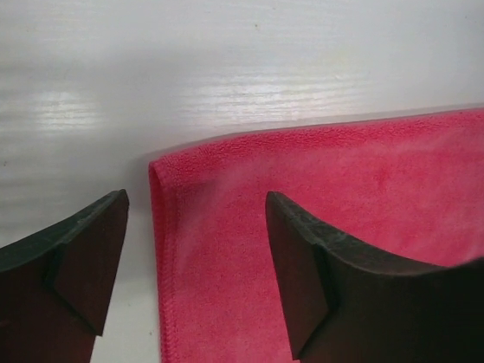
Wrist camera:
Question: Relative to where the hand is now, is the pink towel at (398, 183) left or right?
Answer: right

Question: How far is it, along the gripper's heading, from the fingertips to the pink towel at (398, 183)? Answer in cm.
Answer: 4.5 centimeters

